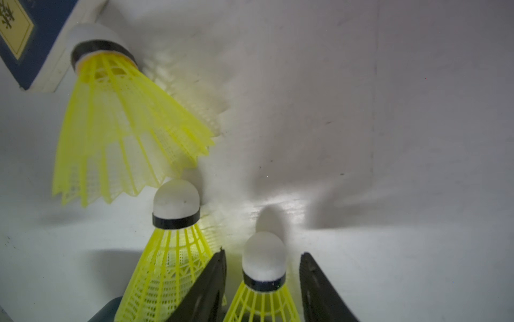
- Drag the book located at (43,32) horizontally toward the nearest side edge of the frame. Which of its sides is at the front, left or right?
= left
- If rows were numbered upward starting from the bottom edge, which of the shuttlecock located at (263,300) or the book located at (43,32) would be in a higher-numbered row?
= the book
- Seen from the camera, does reaching the shuttlecock located at (263,300) from its right put the hand between the book located at (43,32) and the shuttlecock located at (263,300)?
= no
